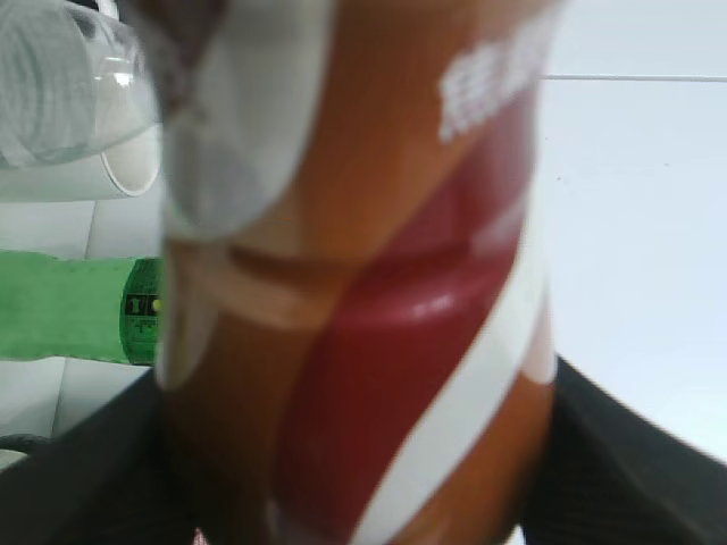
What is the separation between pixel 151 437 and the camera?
79 millimetres

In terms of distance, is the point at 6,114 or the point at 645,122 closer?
the point at 6,114

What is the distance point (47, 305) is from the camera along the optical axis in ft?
0.951

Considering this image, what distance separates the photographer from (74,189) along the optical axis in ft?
0.957

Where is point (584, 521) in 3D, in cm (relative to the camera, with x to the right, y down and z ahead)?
(3.1, 3.8, 7.9)

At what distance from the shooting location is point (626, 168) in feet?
1.476

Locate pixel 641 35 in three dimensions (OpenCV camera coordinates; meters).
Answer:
(0.224, -0.176, 0.458)

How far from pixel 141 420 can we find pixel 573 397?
0.206ft

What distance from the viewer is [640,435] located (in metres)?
0.075

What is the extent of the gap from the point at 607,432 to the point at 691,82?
0.471 m

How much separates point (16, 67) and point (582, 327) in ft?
1.338

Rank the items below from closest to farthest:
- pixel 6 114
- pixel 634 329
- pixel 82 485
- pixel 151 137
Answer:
pixel 82 485 < pixel 6 114 < pixel 151 137 < pixel 634 329

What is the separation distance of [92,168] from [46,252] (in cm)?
11.9

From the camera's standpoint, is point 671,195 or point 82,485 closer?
point 82,485

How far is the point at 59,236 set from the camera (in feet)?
1.252

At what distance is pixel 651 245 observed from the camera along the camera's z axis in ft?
1.462

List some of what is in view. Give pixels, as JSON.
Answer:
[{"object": "red-and-white swirl label", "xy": [386, 342]}]

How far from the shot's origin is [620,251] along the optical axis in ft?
1.465
